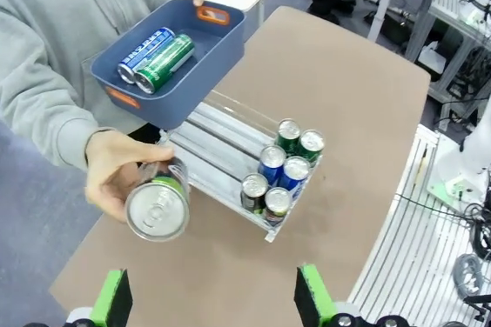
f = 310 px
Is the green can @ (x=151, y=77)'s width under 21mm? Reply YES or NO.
NO

